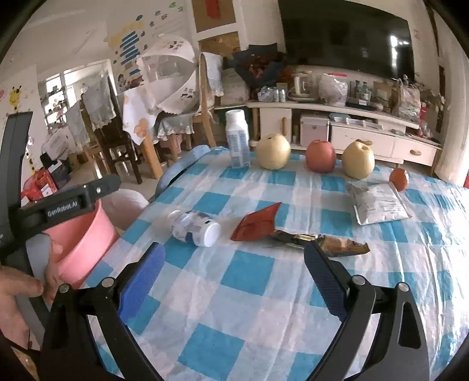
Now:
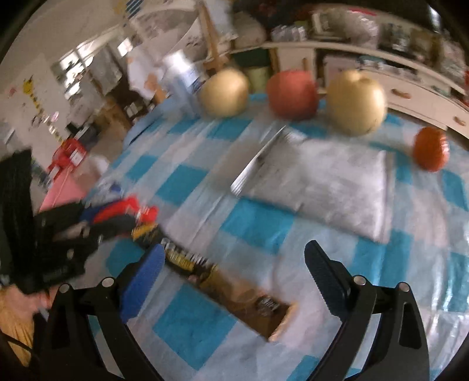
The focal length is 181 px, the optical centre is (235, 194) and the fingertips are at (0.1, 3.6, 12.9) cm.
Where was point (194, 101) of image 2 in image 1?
[247, 154]
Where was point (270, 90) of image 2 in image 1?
[307, 153]
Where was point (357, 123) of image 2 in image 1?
[363, 173]
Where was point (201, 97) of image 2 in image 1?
[259, 152]
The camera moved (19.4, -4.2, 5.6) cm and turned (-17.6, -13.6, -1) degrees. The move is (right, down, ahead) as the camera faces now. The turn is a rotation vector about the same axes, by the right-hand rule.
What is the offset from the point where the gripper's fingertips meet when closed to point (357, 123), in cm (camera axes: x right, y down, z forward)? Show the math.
In image 1: (363, 173)
Lens distortion: too large to triangulate
Depth: about 15.9 cm
Right of the camera: about 13.7 cm
Down from the camera: about -8.0 cm
From the fingertips = (right, down, depth) - fingertips = (13.7, -8.0, 15.9) - (0.1, 3.6, 12.9) = (13.6, -11.6, 3.0) cm
Would closing now pinch that exact spot? no
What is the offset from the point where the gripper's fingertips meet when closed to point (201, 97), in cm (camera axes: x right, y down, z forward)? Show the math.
In image 1: (259, 152)
Lens distortion: noticeable, but triangulation still works here
Without the rotation = (259, 152) rotated by (17.6, 13.6, 1) degrees = (314, 82)
Parallax in x = 314 - 201 = 113 px
Pixels from centre = 314 - 235 = 79 px
Depth = (focal length * move right - pixels from centre * move ahead) / parallax = (181 * 19.4 - 79 * 5.6) / 113 = (3511.4 - 442.4) / 113 = 3069 / 113 = 27.2 cm
Right of the camera: about -5.8 cm
Down from the camera: about -16.3 cm
From the fingertips = (right, down, depth) - fingertips = (-5.8, -16.3, 27.2) - (0.1, 3.6, 12.9) = (-5.9, -19.9, 14.3) cm
Would closing now pinch that exact spot? no
